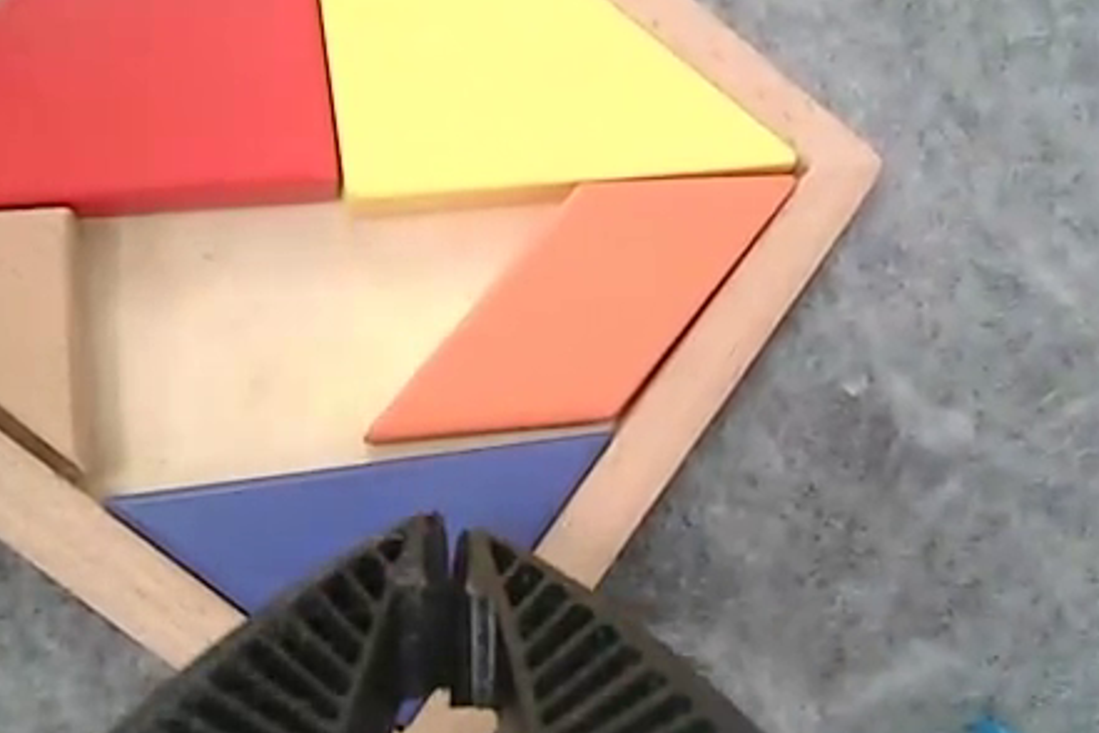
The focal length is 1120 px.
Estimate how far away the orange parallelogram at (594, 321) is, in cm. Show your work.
True size: about 2.5 cm
Opposite edges: (519, 257), (654, 371)
Size in the image = sqrt((654 - 519)^2 + (371 - 257)^2) = 177 px
Depth = focal length * true size / size in the image = 1120 * 2.5 / 177 = 15.8 cm
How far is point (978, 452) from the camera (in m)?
0.182
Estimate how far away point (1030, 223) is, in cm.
19.2
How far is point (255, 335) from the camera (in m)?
0.157
